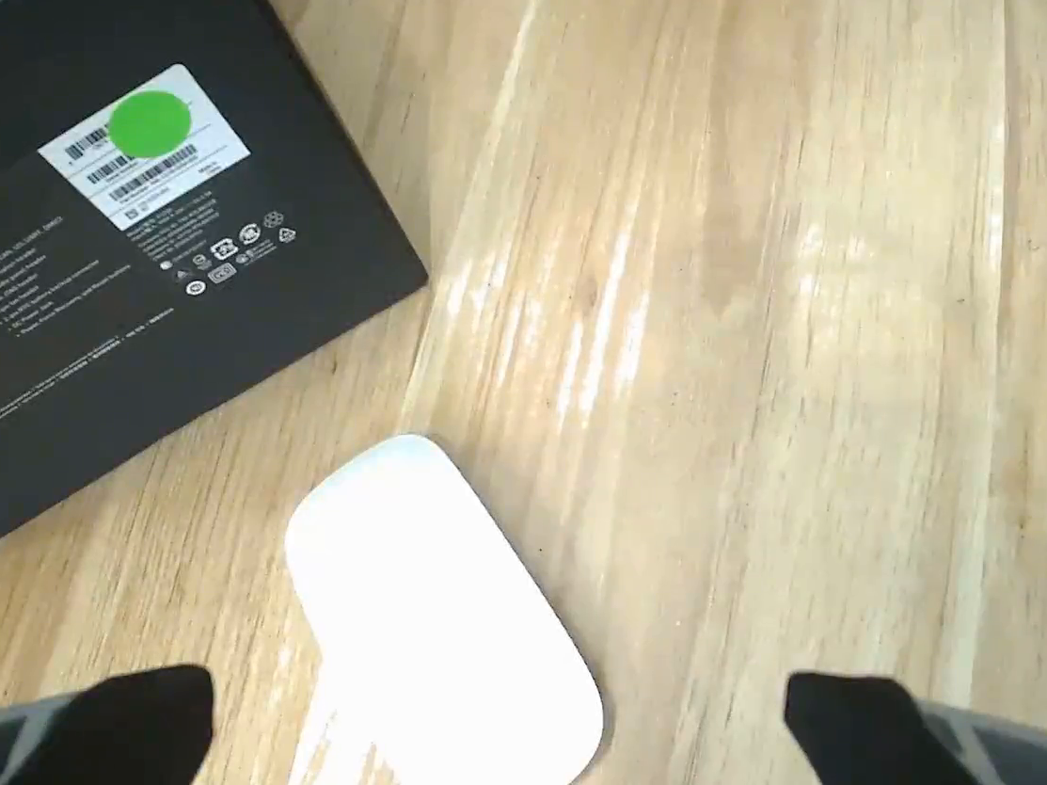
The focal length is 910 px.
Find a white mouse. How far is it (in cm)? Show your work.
Position in the image: (451, 655)
Edge pixels: (340, 702), (531, 576)
Apparent size = √((531 - 340)² + (702 - 576)²) = 229 px
Physical size ≈ 6.6 cm
Distance from the camera = focal length · physical size / apparent size = 910 · 6.6 / 229 = 26.2 cm
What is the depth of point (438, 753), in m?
0.239
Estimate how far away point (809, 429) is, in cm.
25.1
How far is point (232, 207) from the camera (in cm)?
23.3
